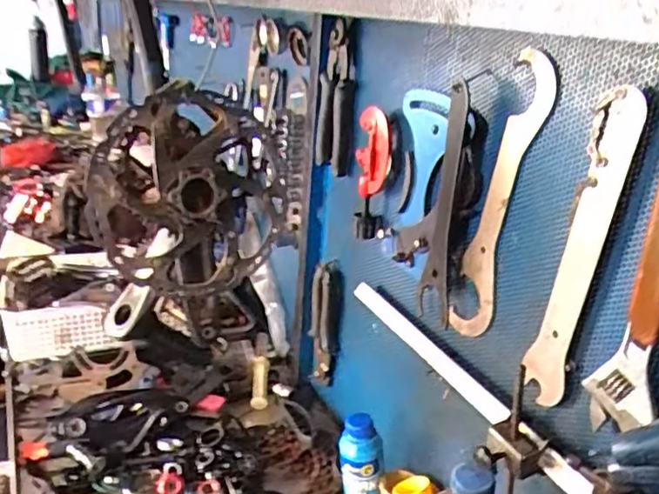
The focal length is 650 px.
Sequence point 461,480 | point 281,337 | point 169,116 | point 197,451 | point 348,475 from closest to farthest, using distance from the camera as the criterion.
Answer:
point 461,480 < point 169,116 < point 348,475 < point 197,451 < point 281,337

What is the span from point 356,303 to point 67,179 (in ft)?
2.915

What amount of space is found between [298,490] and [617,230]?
0.552 meters

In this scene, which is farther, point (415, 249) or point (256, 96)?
point (256, 96)

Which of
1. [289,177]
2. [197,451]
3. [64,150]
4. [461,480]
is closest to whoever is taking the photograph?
[461,480]

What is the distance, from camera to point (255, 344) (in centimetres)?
110.1

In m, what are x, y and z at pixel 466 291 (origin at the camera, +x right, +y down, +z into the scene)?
(0.135, 0.044, 0.638)

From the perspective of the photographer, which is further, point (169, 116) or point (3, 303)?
point (3, 303)

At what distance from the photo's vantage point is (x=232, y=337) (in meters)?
1.094

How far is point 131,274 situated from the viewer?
0.615 meters

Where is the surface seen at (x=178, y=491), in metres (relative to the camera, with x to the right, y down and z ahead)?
(-0.187, 0.305, 0.806)

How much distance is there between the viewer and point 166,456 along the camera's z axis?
84.2 centimetres

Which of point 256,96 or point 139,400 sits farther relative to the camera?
point 256,96

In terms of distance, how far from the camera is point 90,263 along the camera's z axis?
113.4 cm

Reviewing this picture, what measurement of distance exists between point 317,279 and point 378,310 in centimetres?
12.8

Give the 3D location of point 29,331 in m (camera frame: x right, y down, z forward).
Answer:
(-0.450, 0.127, 0.971)

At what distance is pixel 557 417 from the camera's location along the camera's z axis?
0.547 m

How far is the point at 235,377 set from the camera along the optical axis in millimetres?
1022

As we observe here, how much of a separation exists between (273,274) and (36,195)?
0.774 meters

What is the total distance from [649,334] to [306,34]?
0.605 metres

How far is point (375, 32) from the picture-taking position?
708 millimetres

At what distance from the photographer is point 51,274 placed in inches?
41.65

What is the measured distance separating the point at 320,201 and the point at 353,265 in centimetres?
14.6
